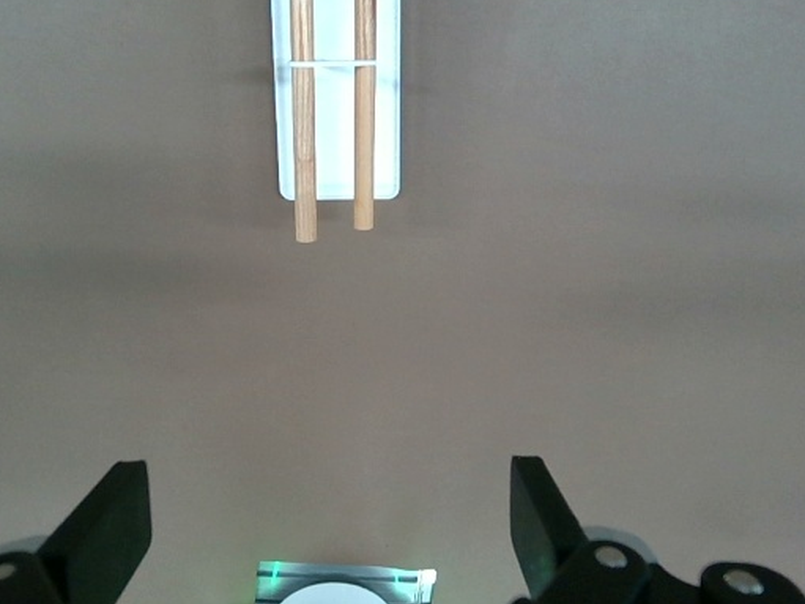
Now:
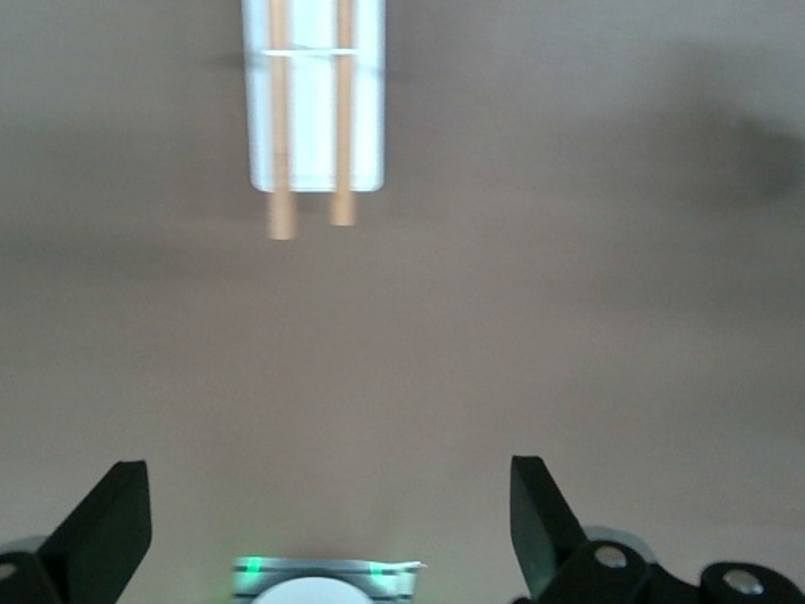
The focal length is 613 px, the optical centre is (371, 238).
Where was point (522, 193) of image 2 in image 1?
[537, 200]
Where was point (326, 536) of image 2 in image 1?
[346, 542]
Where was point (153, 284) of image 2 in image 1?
[180, 289]
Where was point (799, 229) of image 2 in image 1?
out of view
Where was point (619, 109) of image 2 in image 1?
[632, 119]
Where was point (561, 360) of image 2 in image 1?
[578, 366]
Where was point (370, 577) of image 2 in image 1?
[391, 585]
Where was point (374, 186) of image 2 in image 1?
[393, 194]
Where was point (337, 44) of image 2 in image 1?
[358, 57]
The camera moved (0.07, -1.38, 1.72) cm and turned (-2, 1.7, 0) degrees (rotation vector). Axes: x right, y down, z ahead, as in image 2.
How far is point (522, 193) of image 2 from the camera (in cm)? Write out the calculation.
Same point in image 1: (537, 200)
Lens distortion: small
Corrected for the turn = (537, 200) rotated by (2, -1.7, 0) degrees = (518, 179)
Parallax in y = 179 - 193 = -14 px
Pixels from centre = 179 - 238 = -59 px
Depth = (focal length × move down - pixels from centre × move ahead) / parallax = (613 × (-1.38) - (-59) × 1.72) / (-14) = (-845.94 - (-101.48)) / (-14) = -744.46 / (-14) = 53.2 cm
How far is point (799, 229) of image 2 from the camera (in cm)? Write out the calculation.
Same point in image 1: out of view, so can't triangulate
Estimated depth ≈ 56.7 cm
